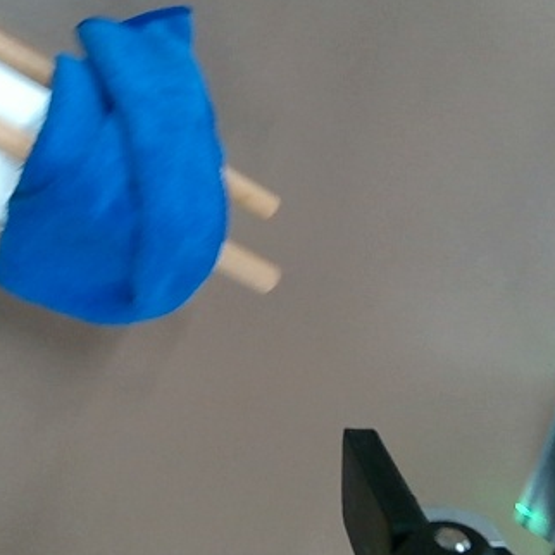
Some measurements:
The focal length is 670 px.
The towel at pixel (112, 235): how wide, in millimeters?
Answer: Around 90 millimeters, I'd say.
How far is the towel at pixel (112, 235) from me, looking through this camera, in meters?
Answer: I'd estimate 0.298 meters.
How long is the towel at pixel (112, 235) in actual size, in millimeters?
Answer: I'd guess 185 millimeters.
